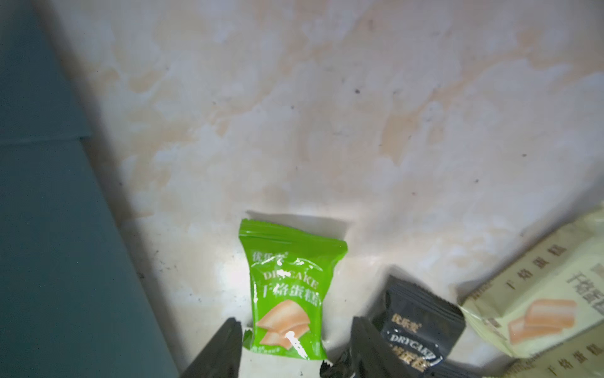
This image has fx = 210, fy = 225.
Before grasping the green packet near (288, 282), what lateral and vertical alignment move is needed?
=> left by 0.010 m, up by 0.004 m
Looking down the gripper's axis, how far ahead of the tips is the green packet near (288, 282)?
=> 0.016 m
